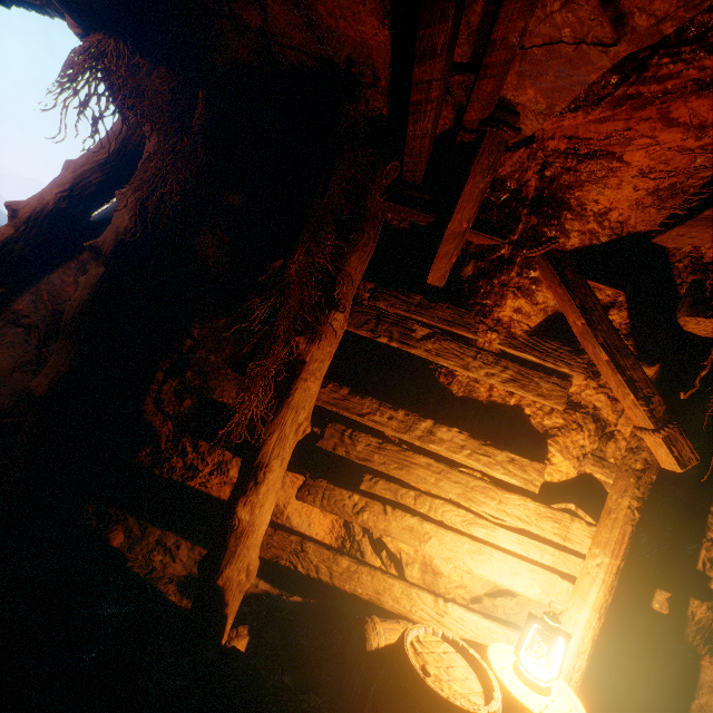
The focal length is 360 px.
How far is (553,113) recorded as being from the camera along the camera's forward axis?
2.08m

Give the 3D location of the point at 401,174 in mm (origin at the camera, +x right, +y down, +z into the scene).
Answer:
(360, -1453, 2844)

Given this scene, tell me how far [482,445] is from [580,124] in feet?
7.38

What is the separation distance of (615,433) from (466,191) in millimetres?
2374

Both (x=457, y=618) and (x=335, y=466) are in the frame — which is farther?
(x=335, y=466)

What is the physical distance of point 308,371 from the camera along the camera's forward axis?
9.06 ft

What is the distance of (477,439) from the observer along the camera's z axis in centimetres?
294

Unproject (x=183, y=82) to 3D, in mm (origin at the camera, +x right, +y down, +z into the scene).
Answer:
(-1247, -1969, 2566)

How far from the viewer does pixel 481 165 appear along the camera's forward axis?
2.36m

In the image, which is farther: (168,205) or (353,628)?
(353,628)

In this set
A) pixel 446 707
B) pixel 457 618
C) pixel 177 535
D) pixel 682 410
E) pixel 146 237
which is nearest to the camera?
pixel 446 707

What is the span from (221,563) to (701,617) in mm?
4019

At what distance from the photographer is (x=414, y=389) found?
3.25 metres

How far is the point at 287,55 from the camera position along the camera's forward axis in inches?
98.5

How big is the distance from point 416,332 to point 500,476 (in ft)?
4.47

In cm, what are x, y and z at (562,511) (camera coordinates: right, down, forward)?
(166, 125, 287)

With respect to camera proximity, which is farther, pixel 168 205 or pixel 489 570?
pixel 489 570

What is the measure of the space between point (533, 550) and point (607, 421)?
1.20m

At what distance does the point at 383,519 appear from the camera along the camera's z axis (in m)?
2.96

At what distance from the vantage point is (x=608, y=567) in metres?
2.55

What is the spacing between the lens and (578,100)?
6.39 ft

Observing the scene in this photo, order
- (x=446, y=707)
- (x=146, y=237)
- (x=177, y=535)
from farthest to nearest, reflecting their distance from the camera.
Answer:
(x=177, y=535) → (x=146, y=237) → (x=446, y=707)

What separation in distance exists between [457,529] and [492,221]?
2.68m
